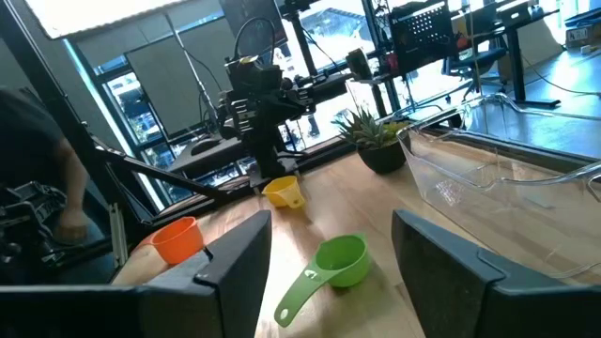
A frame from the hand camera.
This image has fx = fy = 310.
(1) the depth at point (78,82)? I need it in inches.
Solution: Point (78,82) sits about 112.8 in away.
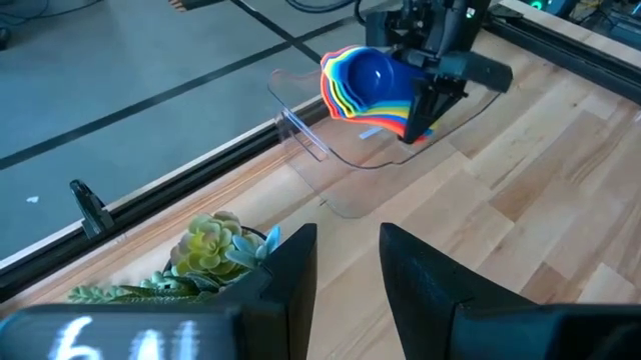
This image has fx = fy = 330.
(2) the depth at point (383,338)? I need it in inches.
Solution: Point (383,338) sits about 11.8 in away.
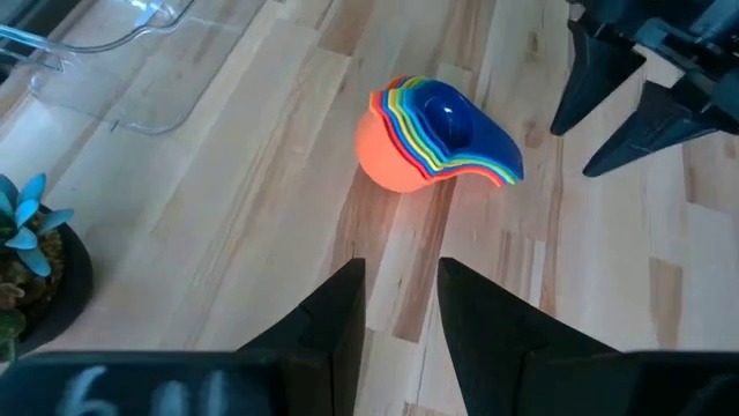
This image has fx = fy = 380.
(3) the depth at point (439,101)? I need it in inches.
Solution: Point (439,101) sits about 11.0 in away.
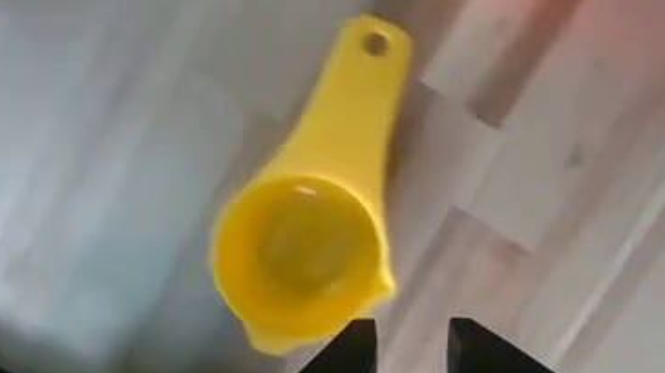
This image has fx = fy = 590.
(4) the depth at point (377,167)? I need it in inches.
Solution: Point (377,167) sits about 9.4 in away.
